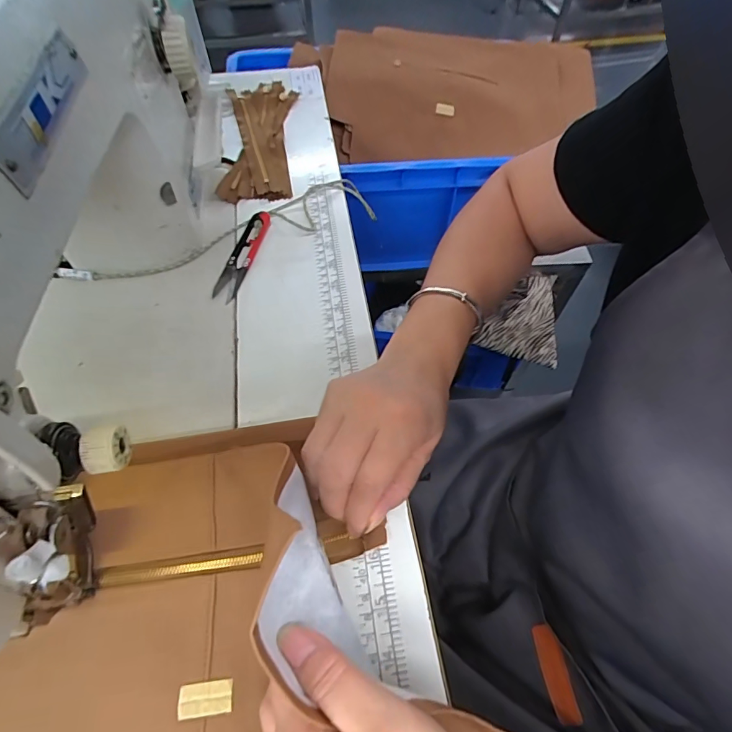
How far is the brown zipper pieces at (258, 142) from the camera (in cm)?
49.7
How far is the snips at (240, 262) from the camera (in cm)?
40.3
